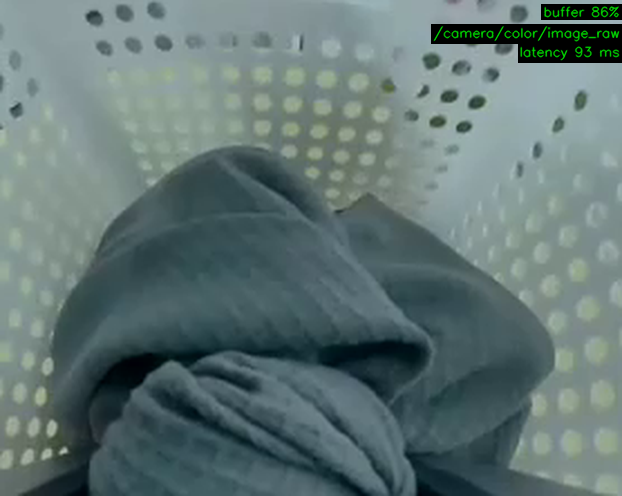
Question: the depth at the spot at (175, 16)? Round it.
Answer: About 13 centimetres.

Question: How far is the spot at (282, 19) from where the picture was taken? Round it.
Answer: About 14 centimetres from the camera.

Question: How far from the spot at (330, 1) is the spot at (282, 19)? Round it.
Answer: Around 2 centimetres, point to point.

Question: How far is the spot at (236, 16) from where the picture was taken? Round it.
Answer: The depth is 14 centimetres.

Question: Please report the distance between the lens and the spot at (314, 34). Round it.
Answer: Somewhere near 15 centimetres.

